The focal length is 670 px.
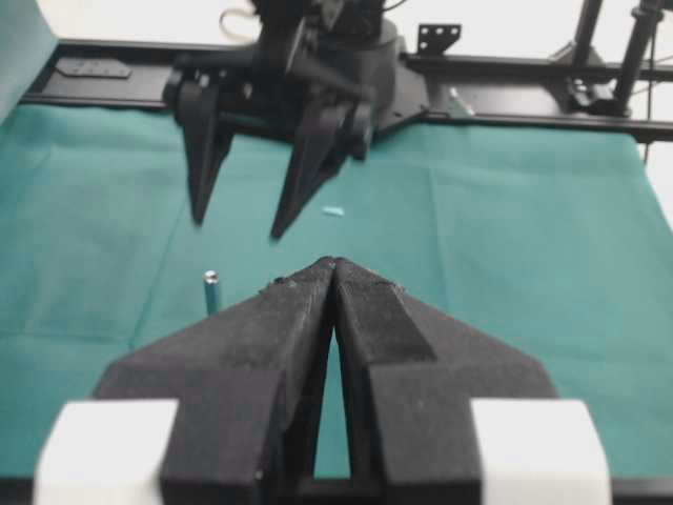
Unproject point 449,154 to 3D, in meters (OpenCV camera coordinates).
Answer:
(0.130, -0.098, 0.694)

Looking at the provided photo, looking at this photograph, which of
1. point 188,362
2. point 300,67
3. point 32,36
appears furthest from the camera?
point 32,36

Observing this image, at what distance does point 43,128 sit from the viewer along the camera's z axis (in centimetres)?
68.2

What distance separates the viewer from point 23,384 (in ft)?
1.433

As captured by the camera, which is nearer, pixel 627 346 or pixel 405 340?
pixel 405 340

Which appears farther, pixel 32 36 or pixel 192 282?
pixel 32 36

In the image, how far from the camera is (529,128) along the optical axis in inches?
29.39

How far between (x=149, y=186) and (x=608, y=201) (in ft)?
1.422

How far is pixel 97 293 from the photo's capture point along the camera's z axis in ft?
1.670

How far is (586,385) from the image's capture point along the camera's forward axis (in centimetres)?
46.0

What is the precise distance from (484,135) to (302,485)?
70.5cm

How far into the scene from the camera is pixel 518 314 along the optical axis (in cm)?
51.1

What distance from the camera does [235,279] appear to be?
52.6 centimetres

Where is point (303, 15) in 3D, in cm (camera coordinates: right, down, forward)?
(-1.2, -13.1, 37.7)

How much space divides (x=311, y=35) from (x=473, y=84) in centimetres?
47.8

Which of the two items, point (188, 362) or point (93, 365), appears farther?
point (93, 365)

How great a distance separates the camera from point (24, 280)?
0.514 metres

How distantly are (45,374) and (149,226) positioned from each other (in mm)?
170

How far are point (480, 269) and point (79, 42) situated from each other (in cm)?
60.0

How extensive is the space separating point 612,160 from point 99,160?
52.0 cm

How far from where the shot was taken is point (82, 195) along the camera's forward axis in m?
0.605

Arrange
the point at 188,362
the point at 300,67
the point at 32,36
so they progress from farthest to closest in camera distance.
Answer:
the point at 32,36 > the point at 300,67 > the point at 188,362

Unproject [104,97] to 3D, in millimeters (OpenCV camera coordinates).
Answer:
(-245, -169, 746)
